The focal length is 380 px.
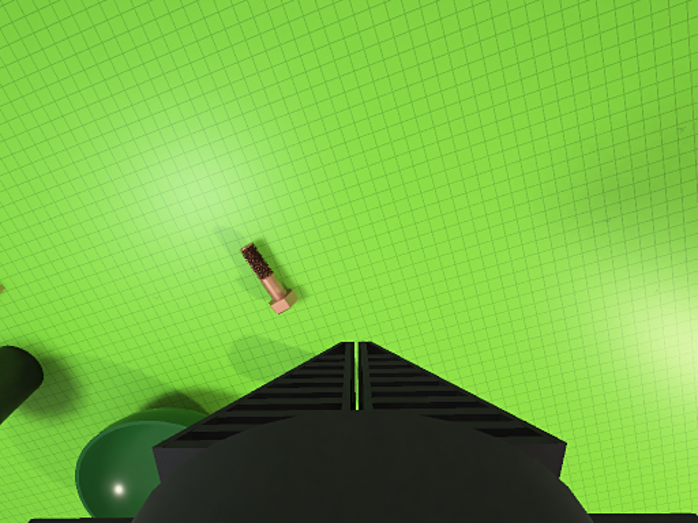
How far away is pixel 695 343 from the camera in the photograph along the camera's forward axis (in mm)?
282

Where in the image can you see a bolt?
(269, 279)

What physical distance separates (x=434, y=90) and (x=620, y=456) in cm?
33.4

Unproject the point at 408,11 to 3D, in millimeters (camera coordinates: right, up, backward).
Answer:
(35, 146, -221)

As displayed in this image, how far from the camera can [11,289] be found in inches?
11.45

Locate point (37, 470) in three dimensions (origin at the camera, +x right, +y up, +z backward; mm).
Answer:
(-290, -195, -351)

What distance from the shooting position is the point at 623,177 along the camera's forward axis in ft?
0.806

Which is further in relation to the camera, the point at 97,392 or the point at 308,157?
the point at 97,392

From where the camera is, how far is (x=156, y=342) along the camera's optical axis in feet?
0.987

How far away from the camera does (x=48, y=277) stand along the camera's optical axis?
0.286m

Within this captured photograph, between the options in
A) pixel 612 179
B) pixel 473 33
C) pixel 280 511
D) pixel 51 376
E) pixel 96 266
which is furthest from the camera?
pixel 51 376

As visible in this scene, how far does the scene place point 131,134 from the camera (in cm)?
25.0

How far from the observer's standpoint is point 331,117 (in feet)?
0.791

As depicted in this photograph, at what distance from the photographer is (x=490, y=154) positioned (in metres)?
0.244

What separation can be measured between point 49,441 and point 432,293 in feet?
1.195

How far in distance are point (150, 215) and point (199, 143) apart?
64 millimetres

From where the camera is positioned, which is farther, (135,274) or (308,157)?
(135,274)
